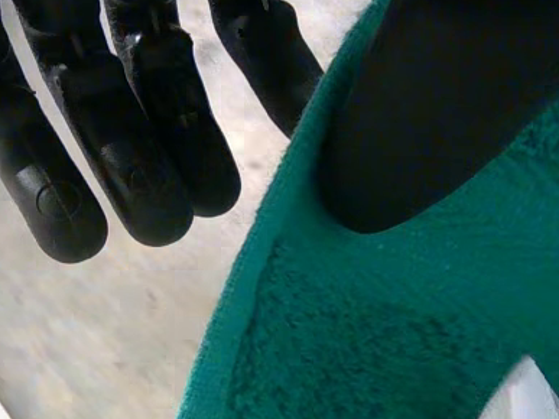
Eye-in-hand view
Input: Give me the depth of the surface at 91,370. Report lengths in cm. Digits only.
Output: 64.1
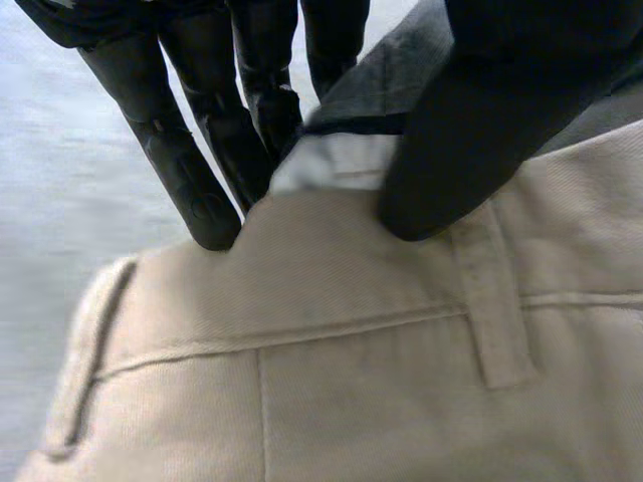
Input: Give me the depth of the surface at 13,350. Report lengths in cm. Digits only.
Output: 56.0
